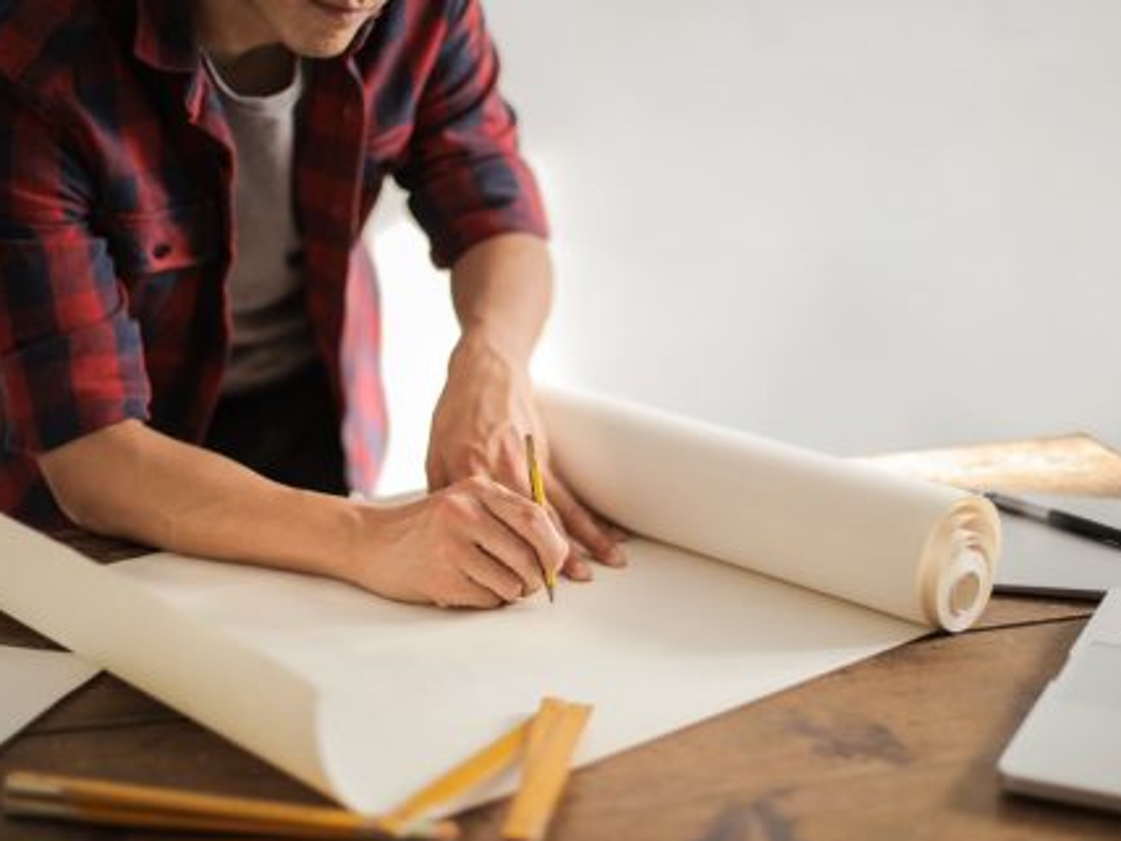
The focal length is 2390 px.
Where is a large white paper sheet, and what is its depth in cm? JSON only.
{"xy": [496, 669], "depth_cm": 130.0}
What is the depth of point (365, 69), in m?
1.680
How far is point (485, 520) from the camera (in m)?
1.396
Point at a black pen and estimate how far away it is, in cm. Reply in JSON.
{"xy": [1064, 520], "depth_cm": 146.4}
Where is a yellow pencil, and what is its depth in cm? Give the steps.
Pixel: (538, 499)
Opposite edges: (527, 433), (551, 601)
Span in pixels = sqrt((551 - 527)**2 + (601 - 433)**2) = 170 px
Physical span ~ 10.3 cm
Depth = focal length * physical span / span in pixels = 2390 * 10.3 / 170 = 144.8 cm
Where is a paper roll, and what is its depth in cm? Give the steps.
Pixel: (781, 506)
Opposite edges: (551, 433), (991, 575)
Span in pixels = sqrt((991 - 551)**2 + (575 - 433)**2) = 462 px
Physical span ~ 27.4 cm
Depth = focal length * physical span / span in pixels = 2390 * 27.4 / 462 = 141.7 cm
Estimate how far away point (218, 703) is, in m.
1.208
